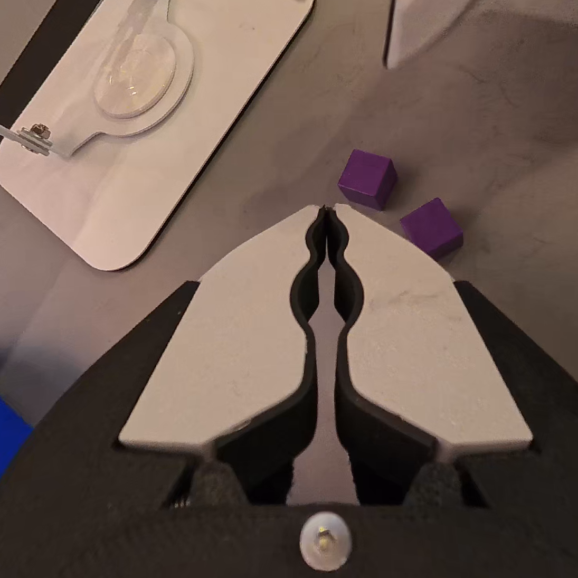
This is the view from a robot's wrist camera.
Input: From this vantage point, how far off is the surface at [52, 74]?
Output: 31.9 centimeters
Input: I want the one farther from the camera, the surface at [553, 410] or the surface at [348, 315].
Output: the surface at [348, 315]
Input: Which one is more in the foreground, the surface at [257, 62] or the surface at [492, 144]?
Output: the surface at [492, 144]
